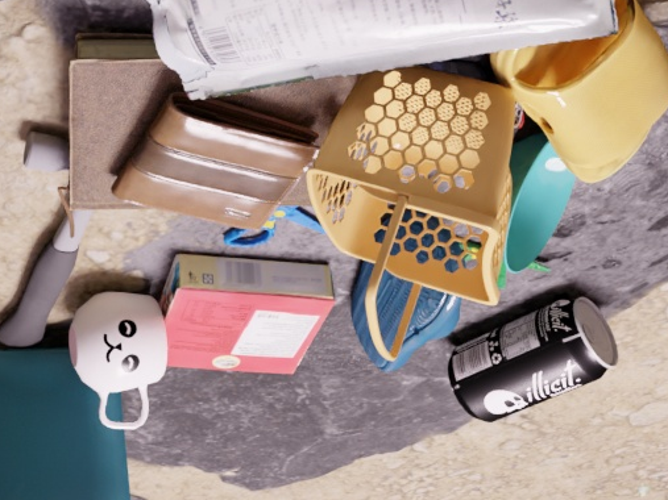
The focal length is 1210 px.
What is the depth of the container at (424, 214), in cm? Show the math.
Edge pixels: (398, 67), (396, 363)
Physical span ≈ 19.8 cm
Apparent span = √((398 - 396)² + (363 - 67)²) = 296 px
Distance = focal length × physical span / apparent span = 1210 × 19.8 / 296 = 80.9 cm
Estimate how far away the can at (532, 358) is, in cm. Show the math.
Edge pixels: (452, 391), (609, 326)
Physical span ≈ 16.2 cm
Apparent span = √((609 - 452)² + (391 - 326)²) = 170 px
Distance = focal length × physical span / apparent span = 1210 × 16.2 / 170 = 115.3 cm
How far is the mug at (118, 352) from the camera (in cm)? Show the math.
Edge pixels: (118, 292), (118, 430)
Physical span ≈ 12.3 cm
Apparent span = 430 - 292 = 138 px
Distance = focal length × physical span / apparent span = 1210 × 12.3 / 138 = 107.8 cm
